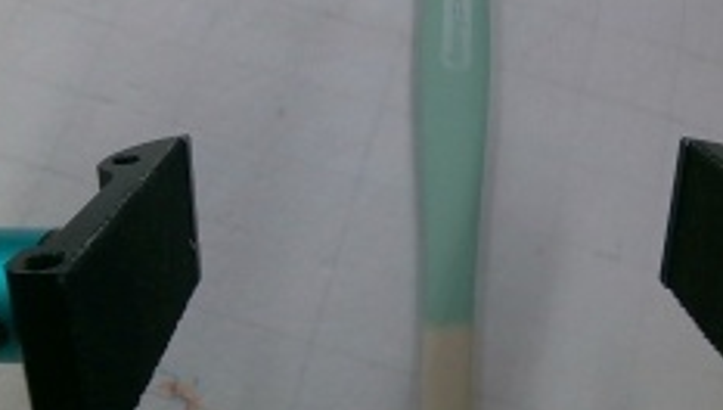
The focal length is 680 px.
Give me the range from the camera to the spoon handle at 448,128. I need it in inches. 6 in
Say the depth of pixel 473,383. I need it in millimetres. 153 mm
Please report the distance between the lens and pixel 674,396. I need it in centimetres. 16 cm
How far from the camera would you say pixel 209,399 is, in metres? 0.15 m
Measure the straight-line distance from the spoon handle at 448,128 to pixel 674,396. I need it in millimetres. 79 mm
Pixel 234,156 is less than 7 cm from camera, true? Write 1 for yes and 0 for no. 0
